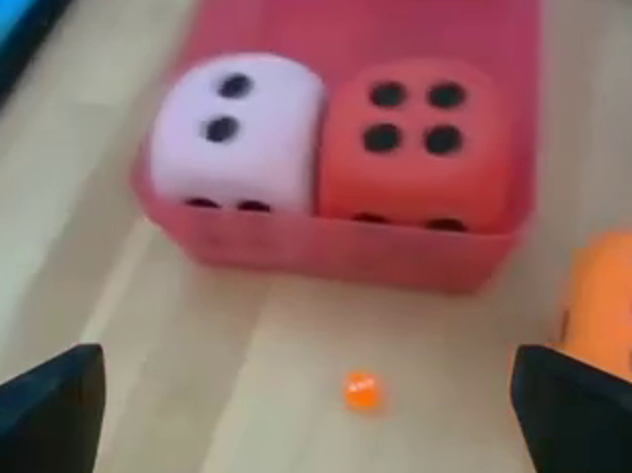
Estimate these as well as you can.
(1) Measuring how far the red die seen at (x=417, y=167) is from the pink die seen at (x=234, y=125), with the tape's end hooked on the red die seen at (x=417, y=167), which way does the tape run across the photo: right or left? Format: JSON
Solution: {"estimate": "left"}
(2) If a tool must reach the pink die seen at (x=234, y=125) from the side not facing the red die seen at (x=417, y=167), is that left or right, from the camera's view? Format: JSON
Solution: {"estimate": "left"}
